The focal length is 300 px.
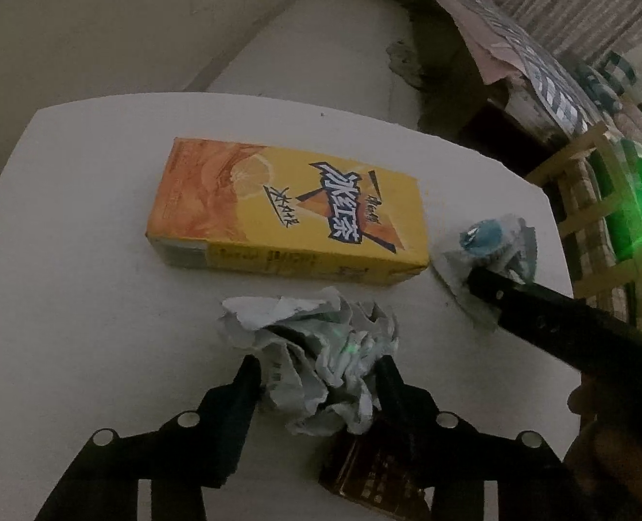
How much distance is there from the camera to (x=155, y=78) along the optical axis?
493 millimetres

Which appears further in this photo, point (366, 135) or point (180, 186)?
point (366, 135)

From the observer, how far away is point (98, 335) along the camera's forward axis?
0.382ft

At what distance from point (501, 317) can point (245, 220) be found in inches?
5.99

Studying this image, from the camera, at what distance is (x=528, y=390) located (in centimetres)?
17.8

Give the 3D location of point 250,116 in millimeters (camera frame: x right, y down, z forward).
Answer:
(-49, -102, 188)

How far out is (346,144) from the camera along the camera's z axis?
0.662 ft

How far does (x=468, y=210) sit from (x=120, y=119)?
0.898 feet

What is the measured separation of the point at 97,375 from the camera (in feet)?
0.36

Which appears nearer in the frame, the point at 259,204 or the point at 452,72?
the point at 259,204

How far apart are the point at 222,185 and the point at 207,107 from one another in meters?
0.10

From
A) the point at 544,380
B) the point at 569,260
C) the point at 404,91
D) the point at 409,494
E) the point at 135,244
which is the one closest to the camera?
the point at 409,494

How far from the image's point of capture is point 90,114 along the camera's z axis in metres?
0.16

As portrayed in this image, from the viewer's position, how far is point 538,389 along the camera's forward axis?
18.2 centimetres

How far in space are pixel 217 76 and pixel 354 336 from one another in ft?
3.31

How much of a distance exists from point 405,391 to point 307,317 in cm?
4.3

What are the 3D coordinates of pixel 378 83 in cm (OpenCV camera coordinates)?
(22.2, -70.0, 100.6)

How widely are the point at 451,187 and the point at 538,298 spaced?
13.7 cm

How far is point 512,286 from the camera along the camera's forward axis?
140mm

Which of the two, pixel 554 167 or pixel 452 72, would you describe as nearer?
pixel 554 167

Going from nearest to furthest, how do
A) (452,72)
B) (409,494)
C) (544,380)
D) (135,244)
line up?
(409,494) < (135,244) < (544,380) < (452,72)

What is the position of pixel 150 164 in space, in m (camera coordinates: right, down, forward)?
(-0.104, -0.062, 0.156)

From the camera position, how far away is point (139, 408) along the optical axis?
11.1 centimetres
